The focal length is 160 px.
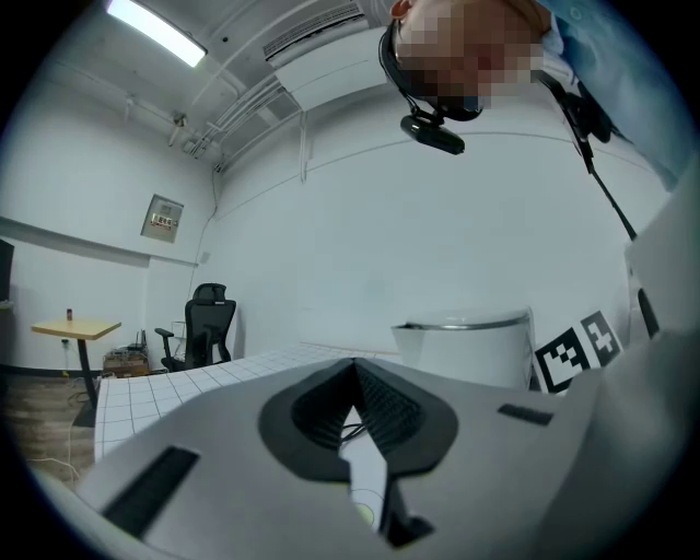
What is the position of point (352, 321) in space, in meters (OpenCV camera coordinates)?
(0.009, 0.246, 0.928)

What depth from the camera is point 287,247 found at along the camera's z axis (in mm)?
1193

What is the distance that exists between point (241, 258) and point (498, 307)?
1974 mm

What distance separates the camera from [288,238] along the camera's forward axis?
1.201 metres

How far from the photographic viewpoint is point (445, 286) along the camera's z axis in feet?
2.506

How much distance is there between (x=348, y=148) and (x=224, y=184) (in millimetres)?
2070

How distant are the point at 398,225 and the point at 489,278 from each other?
55.6 cm

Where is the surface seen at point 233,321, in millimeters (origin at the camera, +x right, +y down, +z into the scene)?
(-1135, 414, 1374)

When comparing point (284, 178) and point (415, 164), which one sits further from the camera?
point (284, 178)

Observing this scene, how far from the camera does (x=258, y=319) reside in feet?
4.026

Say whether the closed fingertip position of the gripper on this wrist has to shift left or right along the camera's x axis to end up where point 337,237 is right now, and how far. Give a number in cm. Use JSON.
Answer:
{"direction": "left", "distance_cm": 9.5}

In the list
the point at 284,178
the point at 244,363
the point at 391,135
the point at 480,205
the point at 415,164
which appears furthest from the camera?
the point at 284,178

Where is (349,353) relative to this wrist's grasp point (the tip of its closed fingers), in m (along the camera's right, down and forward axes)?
(-0.016, 0.331, 0.686)

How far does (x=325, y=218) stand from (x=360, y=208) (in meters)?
0.255

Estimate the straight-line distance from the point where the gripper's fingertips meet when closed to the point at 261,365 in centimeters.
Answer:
65.8

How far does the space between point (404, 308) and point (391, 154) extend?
3.352ft

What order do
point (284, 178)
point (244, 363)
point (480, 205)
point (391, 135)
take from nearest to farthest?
point (244, 363) → point (480, 205) → point (391, 135) → point (284, 178)

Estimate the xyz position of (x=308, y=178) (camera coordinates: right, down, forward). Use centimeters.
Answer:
(-34.5, -81.7, 121.4)

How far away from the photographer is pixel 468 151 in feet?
2.509

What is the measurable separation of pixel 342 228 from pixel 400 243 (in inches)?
15.01

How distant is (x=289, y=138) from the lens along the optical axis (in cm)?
144.9

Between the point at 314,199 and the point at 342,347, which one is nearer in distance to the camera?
the point at 342,347

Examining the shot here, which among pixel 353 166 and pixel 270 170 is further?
pixel 270 170

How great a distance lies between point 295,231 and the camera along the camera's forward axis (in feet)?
3.872

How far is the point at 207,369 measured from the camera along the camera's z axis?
43.9 cm

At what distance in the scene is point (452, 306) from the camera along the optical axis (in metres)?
0.739

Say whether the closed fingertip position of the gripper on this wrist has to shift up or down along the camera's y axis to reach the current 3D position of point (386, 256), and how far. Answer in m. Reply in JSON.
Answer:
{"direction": "up", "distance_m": 0.175}
